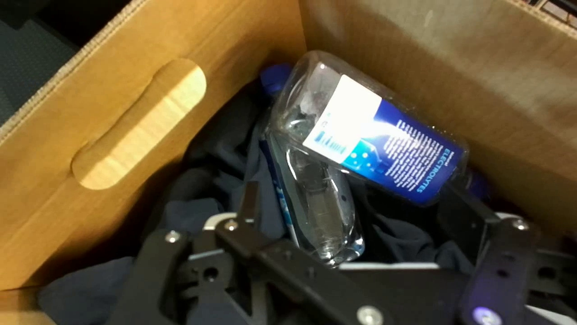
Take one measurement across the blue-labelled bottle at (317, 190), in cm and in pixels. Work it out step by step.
Physical span ≈ 5.8 cm
Endpoints: (280, 203), (347, 181)
Span in pixels = √((347 - 280)² + (203 - 181)²) = 71 px
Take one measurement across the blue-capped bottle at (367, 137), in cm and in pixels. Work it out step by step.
Physical span ≈ 6.0 cm
Endpoints: (346, 172), (394, 93)
Span in pixels = √((394 - 346)² + (172 - 93)²) = 92 px
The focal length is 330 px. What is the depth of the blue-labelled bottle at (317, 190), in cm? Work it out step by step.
Distance from the camera = focal length × physical span / span in pixels = 330 × 5.8 / 71 = 27.0 cm
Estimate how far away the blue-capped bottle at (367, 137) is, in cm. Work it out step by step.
Distance from the camera = focal length × physical span / span in pixels = 330 × 6.0 / 92 = 21.5 cm
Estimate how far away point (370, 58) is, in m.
0.26
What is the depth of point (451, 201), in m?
0.15
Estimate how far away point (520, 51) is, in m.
0.15
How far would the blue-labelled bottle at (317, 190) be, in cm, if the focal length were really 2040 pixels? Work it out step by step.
Distance from the camera = focal length × physical span / span in pixels = 2040 × 5.8 / 71 = 166.6 cm
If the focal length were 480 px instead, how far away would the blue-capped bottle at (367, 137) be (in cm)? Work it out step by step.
Distance from the camera = focal length × physical span / span in pixels = 480 × 6.0 / 92 = 31.3 cm
